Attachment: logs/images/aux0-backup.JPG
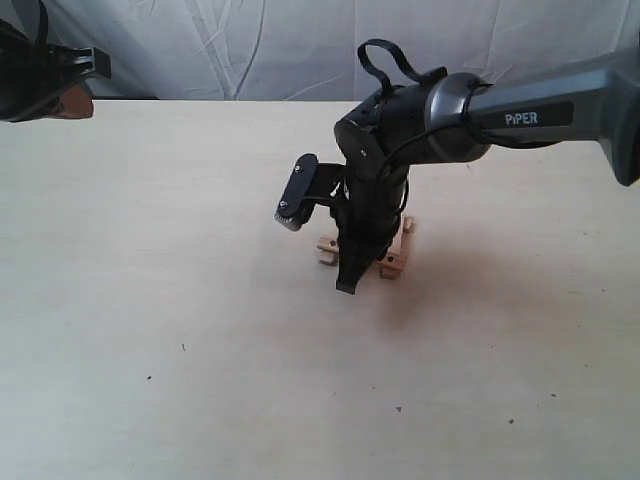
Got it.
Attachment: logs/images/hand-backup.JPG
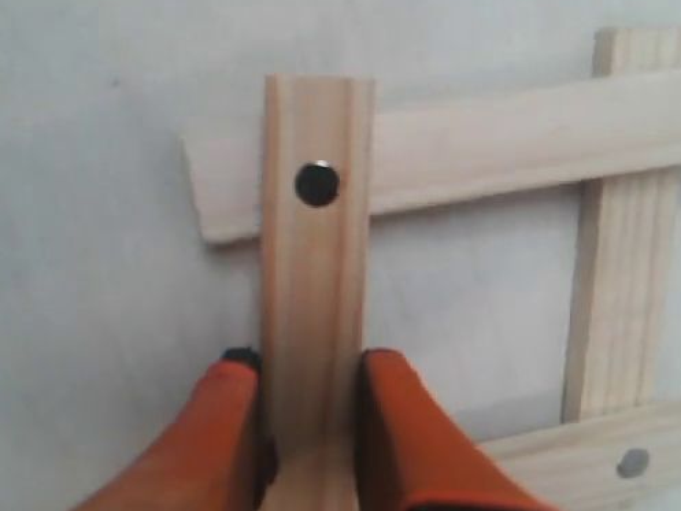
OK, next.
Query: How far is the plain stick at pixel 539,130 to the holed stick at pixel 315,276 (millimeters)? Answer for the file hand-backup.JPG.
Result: approx. 51 mm
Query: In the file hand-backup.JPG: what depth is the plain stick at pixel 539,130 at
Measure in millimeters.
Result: approx. 125 mm
